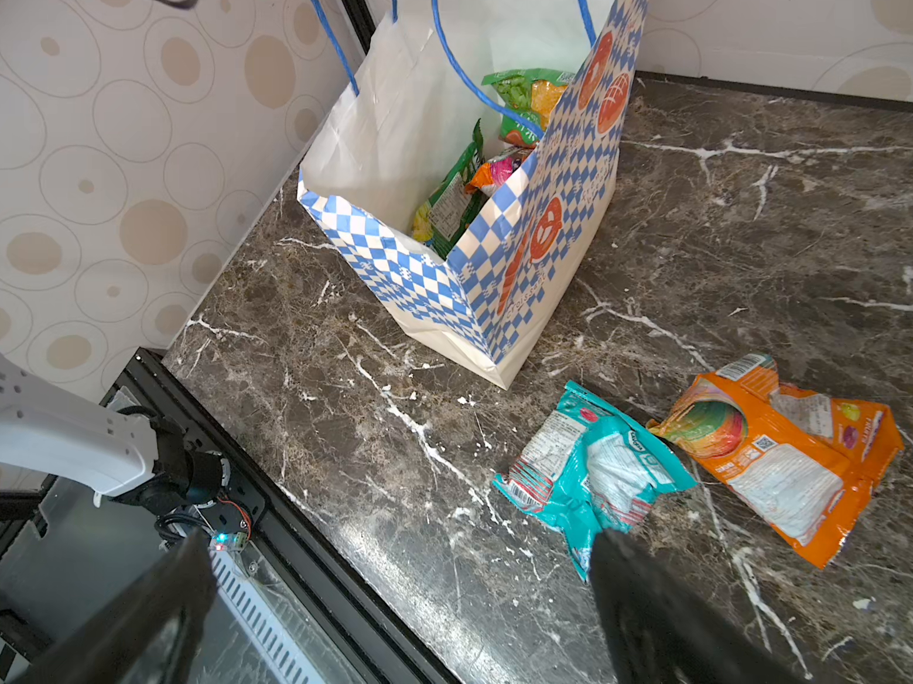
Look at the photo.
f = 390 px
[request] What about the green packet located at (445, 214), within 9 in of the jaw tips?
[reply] No.
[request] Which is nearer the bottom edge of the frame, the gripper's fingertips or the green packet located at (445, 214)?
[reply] The gripper's fingertips.
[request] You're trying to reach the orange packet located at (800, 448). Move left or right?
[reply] Right.
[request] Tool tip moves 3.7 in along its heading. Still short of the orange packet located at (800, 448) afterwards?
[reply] Yes.
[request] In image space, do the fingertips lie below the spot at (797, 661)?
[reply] No.
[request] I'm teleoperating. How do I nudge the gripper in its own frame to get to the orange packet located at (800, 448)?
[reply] Right: 12.2 in, down: 5.0 in, forward: 6.9 in.
